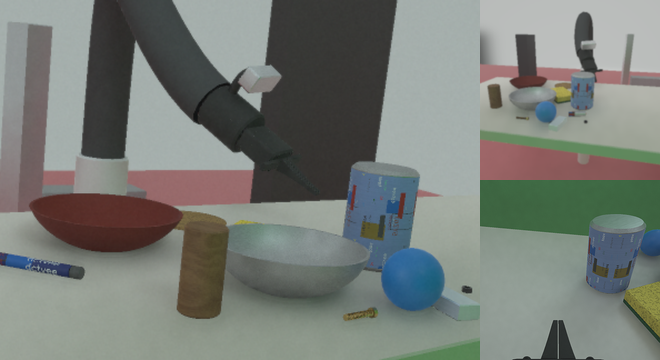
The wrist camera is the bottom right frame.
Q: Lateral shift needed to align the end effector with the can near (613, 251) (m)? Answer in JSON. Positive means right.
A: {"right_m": 0.073}
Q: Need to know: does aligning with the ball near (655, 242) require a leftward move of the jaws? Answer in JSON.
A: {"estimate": false}
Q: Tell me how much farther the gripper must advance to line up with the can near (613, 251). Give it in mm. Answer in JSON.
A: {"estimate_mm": 54}
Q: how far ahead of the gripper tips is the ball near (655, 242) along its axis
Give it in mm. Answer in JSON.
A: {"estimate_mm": 157}
